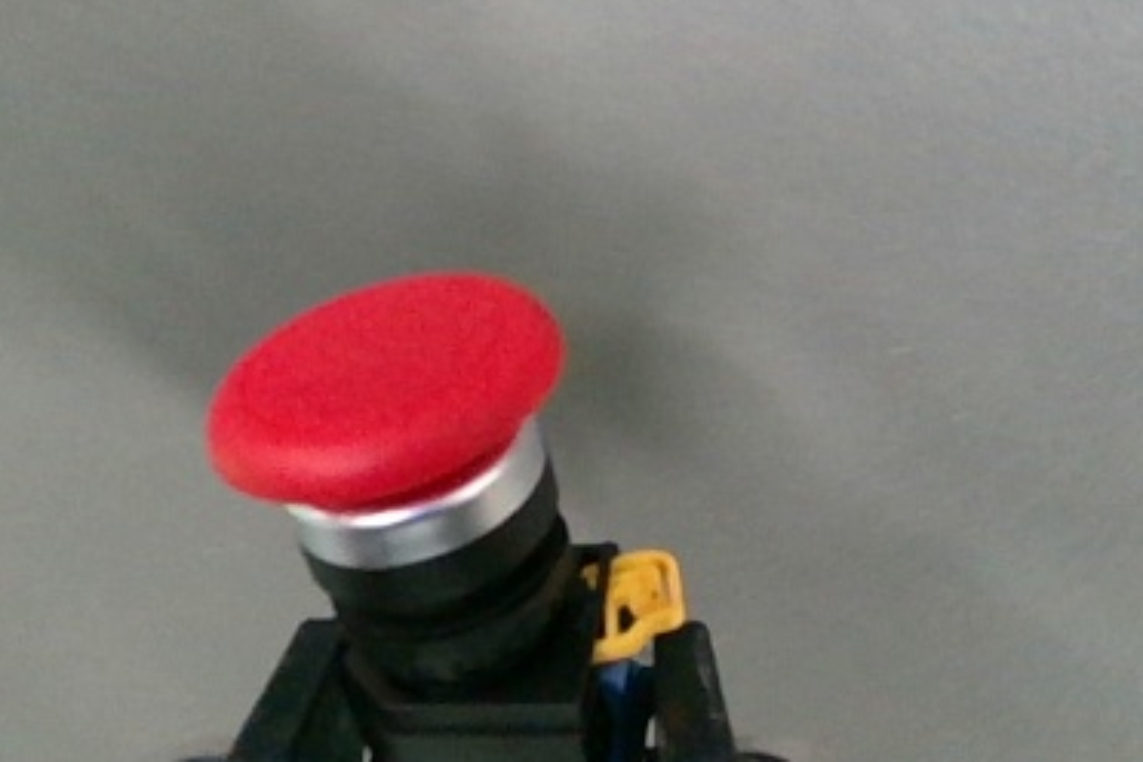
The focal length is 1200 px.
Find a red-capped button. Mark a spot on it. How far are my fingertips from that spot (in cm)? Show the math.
Where the fingertips would meet: pixel (506, 739), depth ≈ 16.4 cm
Red-capped button: pixel (391, 391), depth ≈ 12.4 cm
Ahead = object depth - fingertip depth = 12.4 - 16.4 = -4.0 cm
Right of the fingertips ≈ -0.9 cm
Down from the fingertips ≈ -5.2 cm
Total distance = sqrt(ahead^2 + right^2 + down^2) = sqrt((-4.0)^2 + (-0.9)^2 + (-5.2)^2) = 6.6 cm
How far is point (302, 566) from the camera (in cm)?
22.5
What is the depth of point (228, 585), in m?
0.23
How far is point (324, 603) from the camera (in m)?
0.23
